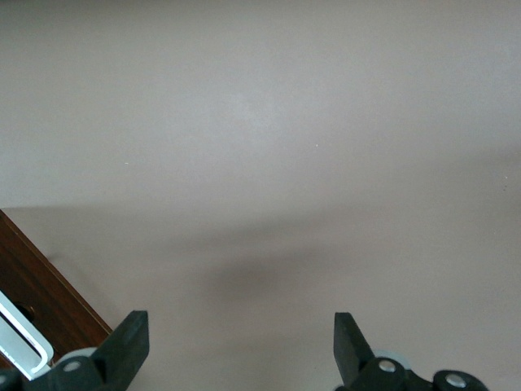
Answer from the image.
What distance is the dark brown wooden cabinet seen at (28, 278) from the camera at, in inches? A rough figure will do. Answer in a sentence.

I'd say 20in.

